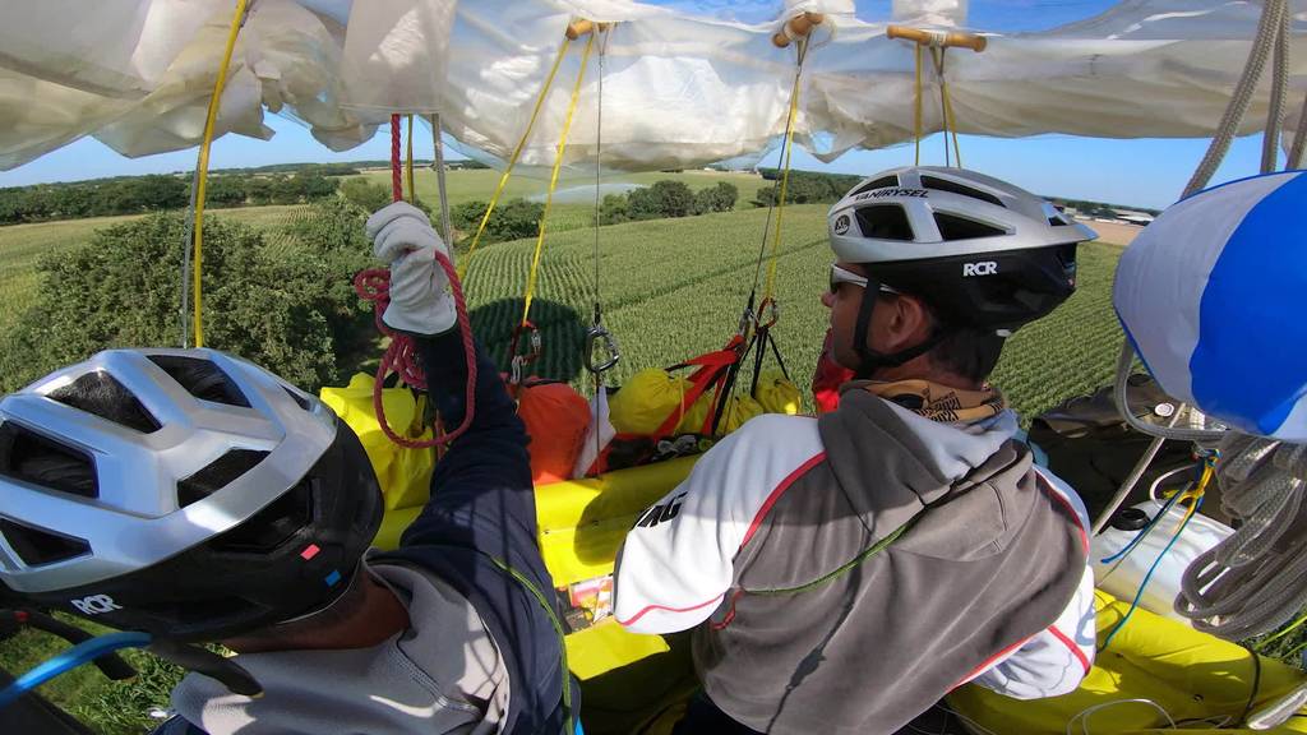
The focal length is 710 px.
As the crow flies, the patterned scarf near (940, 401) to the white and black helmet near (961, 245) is 19.3 centimeters.
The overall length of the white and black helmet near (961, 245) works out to 29.4 centimeters.
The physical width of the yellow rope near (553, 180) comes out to 1.3 centimeters.
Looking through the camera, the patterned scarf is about 74.3 centimeters away.
